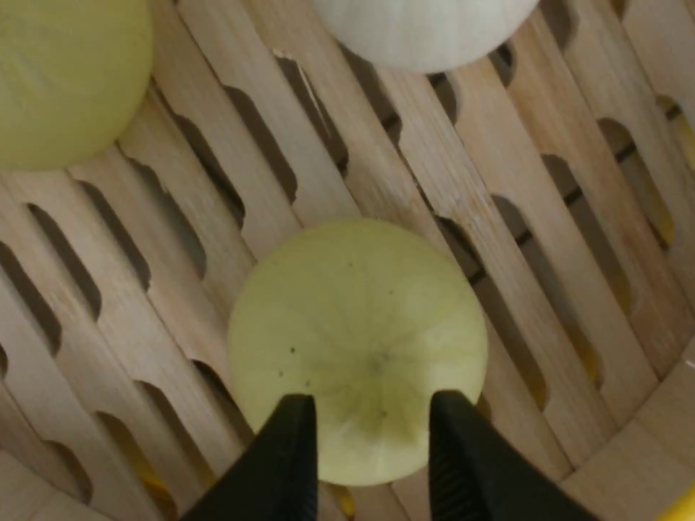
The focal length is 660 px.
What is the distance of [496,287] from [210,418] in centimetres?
8.0

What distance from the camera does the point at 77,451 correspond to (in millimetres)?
168

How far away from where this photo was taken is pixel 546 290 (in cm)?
16.3

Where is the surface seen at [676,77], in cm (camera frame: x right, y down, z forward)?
(7.5, -4.1, 15.1)

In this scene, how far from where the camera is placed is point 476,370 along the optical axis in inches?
5.49

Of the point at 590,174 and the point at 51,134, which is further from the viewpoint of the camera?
the point at 590,174

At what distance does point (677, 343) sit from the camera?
0.16 m

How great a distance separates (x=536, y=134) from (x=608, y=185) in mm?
21

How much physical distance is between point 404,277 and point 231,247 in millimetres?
51

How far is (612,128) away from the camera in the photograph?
0.520 ft

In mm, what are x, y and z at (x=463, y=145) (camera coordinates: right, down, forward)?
(28, -28, 160)

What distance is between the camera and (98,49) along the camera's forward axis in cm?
13.2

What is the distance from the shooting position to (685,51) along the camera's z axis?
0.15 m

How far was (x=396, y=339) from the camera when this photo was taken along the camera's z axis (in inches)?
5.11

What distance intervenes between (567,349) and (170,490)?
0.353 ft

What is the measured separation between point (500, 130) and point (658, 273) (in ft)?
0.17

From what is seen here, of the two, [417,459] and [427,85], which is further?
[427,85]

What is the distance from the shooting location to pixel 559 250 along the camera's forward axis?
0.528ft

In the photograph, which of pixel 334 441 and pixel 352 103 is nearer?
pixel 334 441

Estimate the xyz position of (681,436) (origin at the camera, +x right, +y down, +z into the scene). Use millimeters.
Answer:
(71, 38, 140)

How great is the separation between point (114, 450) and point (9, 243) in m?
0.06
